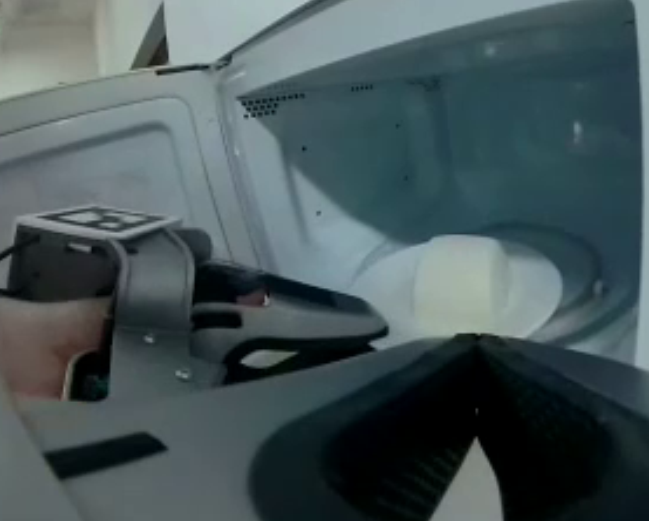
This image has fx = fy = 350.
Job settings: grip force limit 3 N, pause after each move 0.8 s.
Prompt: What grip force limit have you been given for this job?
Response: My grip force limit for this job is 3 N.

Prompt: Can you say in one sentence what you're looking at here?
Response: An open white microwave holds a plate with a pale, soft-looking block on it, while a hand-worn gripper reaches in from the left and another gripper's dark jaws fill the foreground.

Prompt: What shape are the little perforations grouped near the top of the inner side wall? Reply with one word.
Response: Round

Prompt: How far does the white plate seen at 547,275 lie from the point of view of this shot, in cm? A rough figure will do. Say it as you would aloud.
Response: twenty-one centimetres

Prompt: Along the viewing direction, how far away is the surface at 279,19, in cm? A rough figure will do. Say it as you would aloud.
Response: seventeen centimetres

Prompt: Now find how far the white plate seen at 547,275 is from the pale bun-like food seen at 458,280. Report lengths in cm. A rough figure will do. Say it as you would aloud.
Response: seven centimetres

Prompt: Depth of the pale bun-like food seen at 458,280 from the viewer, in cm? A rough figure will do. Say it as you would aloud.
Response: twenty-two centimetres

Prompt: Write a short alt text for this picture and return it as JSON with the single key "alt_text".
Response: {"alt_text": "Two grippers in front of an open microwave with a pale, rounded item on a white plate inside"}

